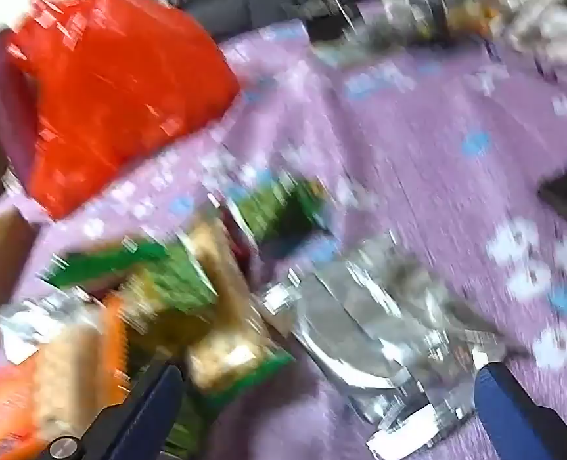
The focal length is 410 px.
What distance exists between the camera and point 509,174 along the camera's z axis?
204mm

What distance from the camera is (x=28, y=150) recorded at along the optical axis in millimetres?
431

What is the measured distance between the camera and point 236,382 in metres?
0.147

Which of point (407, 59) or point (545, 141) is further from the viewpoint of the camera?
point (407, 59)

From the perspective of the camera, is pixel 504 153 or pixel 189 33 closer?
pixel 504 153

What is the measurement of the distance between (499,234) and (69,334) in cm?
19.8

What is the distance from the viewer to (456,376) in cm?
12.2

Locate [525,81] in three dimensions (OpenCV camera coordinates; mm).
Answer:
(195, -126, 273)

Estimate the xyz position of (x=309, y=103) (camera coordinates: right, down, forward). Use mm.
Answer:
(21, -112, 345)

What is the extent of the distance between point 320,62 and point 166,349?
378 millimetres

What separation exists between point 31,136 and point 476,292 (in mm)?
508

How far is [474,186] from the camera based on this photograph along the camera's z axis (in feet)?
0.679

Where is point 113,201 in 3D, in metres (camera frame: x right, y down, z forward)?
(-0.157, -0.027, 0.349)

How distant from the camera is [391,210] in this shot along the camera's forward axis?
0.215 meters

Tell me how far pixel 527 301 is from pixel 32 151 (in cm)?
52.8

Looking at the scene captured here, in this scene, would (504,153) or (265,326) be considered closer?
(265,326)

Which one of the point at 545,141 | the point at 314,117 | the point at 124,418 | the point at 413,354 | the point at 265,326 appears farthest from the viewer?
the point at 314,117

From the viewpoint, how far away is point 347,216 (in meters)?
0.222

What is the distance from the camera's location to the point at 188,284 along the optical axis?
0.164 m

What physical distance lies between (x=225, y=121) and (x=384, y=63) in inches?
6.74

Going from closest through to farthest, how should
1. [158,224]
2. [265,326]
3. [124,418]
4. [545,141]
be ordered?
1. [124,418]
2. [265,326]
3. [545,141]
4. [158,224]

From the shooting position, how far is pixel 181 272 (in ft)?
0.558

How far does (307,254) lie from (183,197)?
0.134 metres
